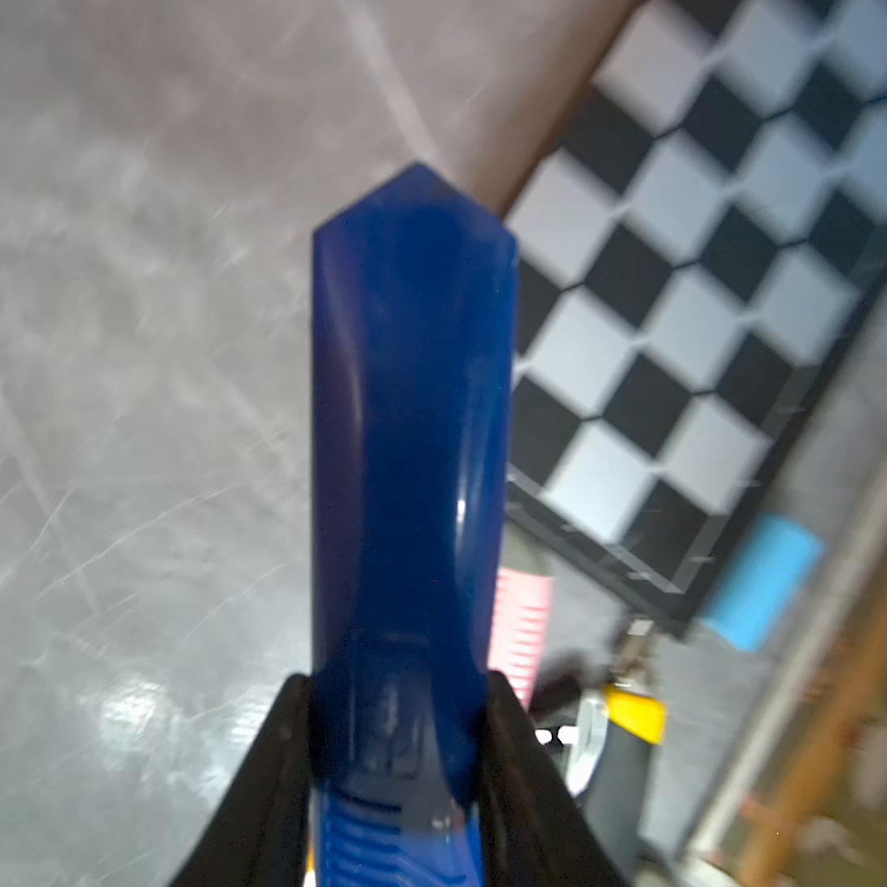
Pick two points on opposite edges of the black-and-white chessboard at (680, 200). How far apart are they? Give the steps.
Actual size: about 15.8 cm
Opposite edges: (563, 134), (868, 308)
Size in the image = sqrt((868 - 563)^2 + (308 - 134)^2) = 351 px
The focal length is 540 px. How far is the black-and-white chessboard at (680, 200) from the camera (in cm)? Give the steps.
Distance from the camera = focal length * actual size / size in the image = 540 * 15.8 / 351 = 24.3 cm
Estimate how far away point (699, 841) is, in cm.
27.8
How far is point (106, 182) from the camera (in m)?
0.229
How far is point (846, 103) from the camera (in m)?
0.237
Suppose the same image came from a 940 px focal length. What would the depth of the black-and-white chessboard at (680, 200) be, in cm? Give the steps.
Distance from the camera = focal length * actual size / size in the image = 940 * 15.8 / 351 = 42.3 cm
